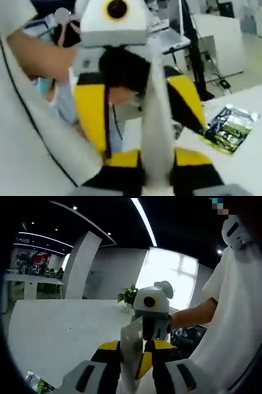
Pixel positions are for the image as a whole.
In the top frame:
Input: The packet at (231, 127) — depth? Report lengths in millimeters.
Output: 341 millimeters
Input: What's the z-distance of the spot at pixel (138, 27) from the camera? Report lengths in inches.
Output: 6.1 inches
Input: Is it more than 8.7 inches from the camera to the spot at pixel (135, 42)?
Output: nope
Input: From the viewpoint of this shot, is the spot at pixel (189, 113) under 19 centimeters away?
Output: yep
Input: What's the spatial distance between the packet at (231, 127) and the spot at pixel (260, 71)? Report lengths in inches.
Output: 74.6 inches
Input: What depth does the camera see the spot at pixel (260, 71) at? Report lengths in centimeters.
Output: 152.4 centimeters
